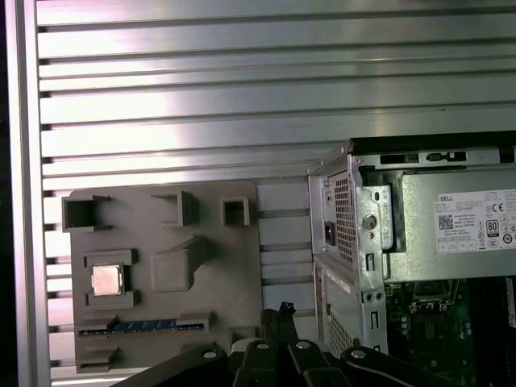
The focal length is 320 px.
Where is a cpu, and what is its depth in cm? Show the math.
Position in the image: (107, 279)
Endpoints: (91, 280), (122, 280)
Apparent size = 122 - 91 = 31 px
True size ~ 3.5 cm
Depth = focal length * true size / apparent size = 320 * 3.5 / 31 = 36.1 cm
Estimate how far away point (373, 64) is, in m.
0.39
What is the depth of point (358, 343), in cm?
22.0
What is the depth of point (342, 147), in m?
0.23
